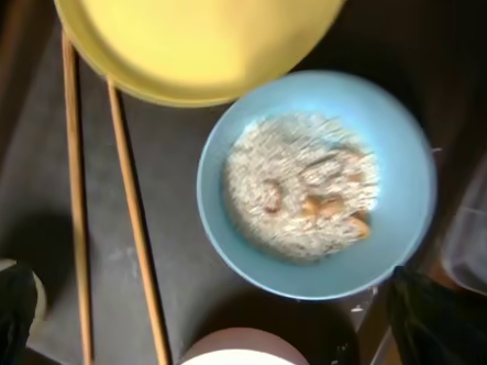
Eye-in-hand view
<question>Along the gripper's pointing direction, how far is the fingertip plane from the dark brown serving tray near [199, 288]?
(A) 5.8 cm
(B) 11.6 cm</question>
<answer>(B)</answer>
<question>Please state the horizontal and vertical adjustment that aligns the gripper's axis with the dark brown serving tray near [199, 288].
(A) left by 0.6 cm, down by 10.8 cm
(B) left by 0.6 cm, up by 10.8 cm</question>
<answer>(A)</answer>
